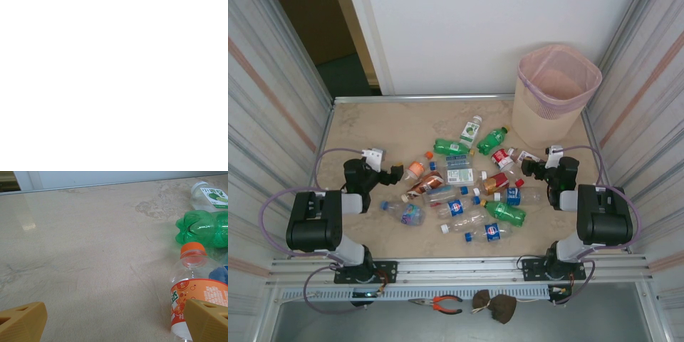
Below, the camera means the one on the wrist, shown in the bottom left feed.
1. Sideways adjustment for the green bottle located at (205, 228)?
right by 13.5 cm
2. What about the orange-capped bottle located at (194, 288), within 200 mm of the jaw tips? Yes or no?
yes
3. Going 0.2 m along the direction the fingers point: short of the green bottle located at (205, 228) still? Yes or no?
no
